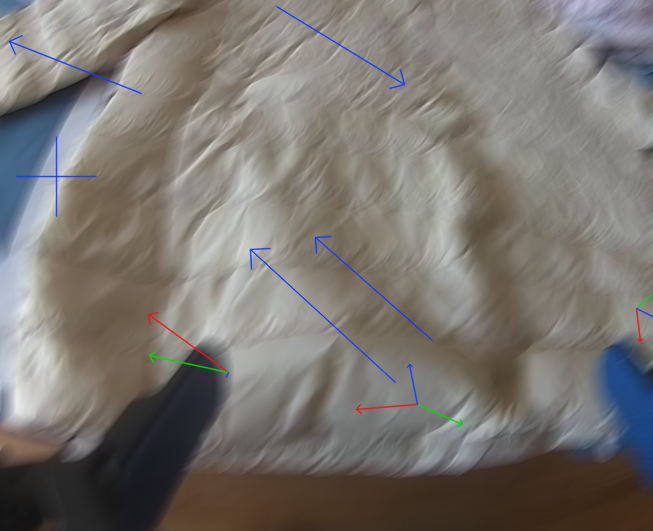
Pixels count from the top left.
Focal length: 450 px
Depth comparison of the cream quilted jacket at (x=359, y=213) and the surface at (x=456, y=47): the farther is the surface at (x=456, y=47).
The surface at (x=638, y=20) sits 0.498 m from the camera.
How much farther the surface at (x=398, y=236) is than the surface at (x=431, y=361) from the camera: 0.056 m.
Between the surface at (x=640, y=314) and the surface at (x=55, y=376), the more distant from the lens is the surface at (x=640, y=314).
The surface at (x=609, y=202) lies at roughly 0.328 m from the camera.
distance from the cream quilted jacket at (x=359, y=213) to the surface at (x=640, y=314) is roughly 0.218 m
